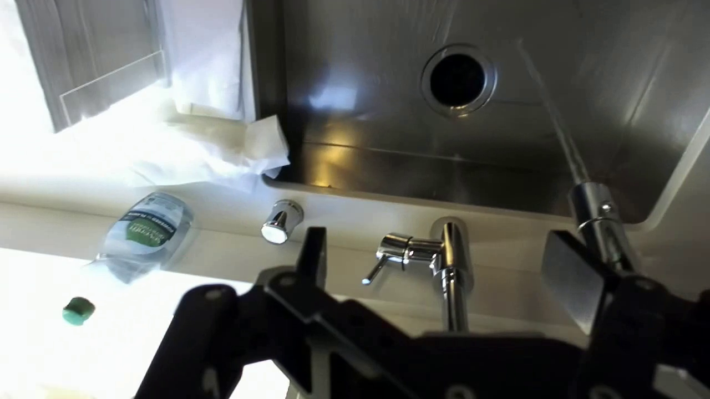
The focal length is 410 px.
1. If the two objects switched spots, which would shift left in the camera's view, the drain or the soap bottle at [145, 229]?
the drain
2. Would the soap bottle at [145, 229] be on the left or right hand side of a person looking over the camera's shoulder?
left
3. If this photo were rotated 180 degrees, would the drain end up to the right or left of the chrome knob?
left
